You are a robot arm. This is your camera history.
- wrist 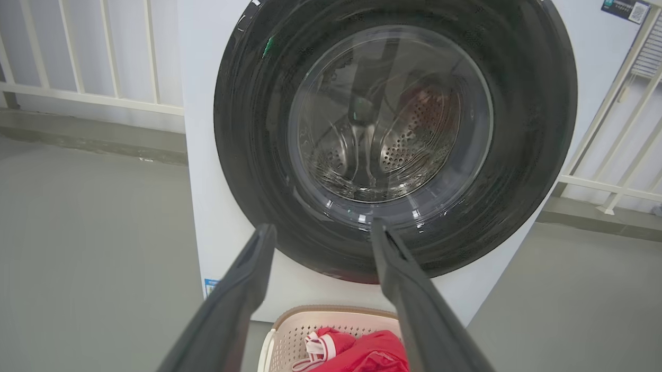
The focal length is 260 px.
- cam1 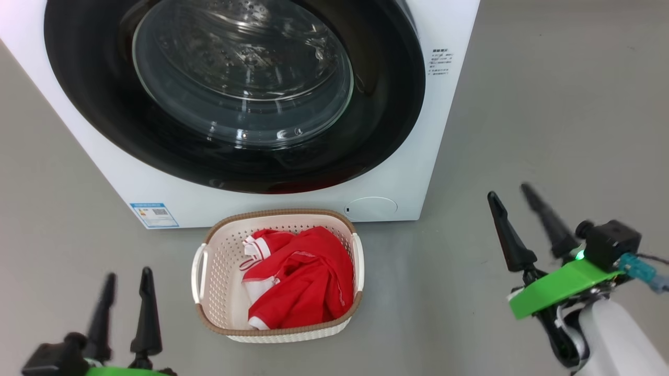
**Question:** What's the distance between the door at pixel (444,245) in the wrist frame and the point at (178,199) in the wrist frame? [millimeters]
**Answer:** Straight line: 857 millimetres.

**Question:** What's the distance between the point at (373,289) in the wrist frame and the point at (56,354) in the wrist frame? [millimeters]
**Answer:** About 580 millimetres.

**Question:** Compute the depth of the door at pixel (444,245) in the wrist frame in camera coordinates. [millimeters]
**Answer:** Around 393 millimetres.

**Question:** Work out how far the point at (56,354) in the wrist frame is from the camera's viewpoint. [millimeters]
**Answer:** Around 429 millimetres.

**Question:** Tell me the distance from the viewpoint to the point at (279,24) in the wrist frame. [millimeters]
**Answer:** I'd estimate 266 millimetres.

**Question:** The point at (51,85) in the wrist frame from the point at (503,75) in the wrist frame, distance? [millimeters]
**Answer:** Approximately 1499 millimetres.

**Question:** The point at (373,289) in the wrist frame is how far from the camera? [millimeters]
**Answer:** Around 488 millimetres.

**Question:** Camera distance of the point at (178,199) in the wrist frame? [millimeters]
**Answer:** The point at (178,199) in the wrist frame sits about 887 millimetres away.

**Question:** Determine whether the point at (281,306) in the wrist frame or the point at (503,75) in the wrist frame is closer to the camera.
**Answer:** The point at (503,75) in the wrist frame, I think.

